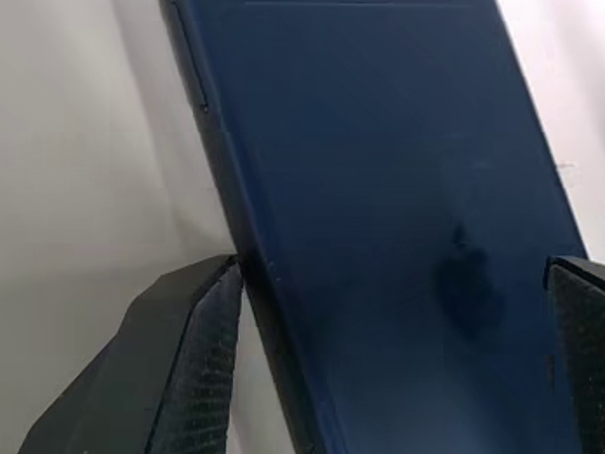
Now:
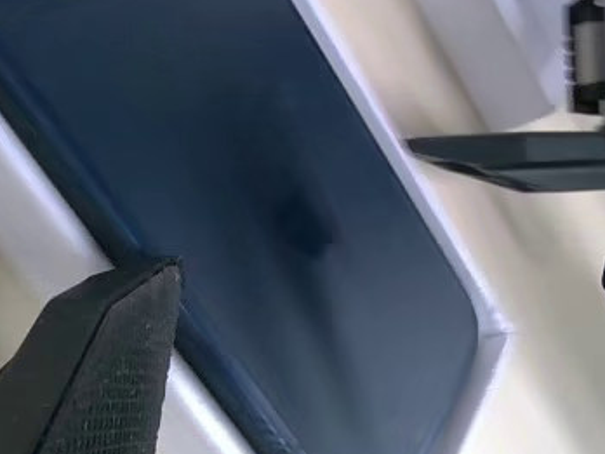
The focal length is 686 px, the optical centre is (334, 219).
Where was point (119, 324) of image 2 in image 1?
on the gripper
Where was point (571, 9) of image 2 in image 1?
out of view
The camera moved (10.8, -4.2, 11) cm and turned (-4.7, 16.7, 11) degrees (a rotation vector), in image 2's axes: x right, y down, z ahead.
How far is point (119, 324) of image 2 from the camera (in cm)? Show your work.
In image 1: it moves with the camera, so can't triangulate
Estimated depth ≈ 7.7 cm
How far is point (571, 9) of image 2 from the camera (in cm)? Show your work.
In image 1: out of view, so can't triangulate
Estimated depth ≈ 21.4 cm
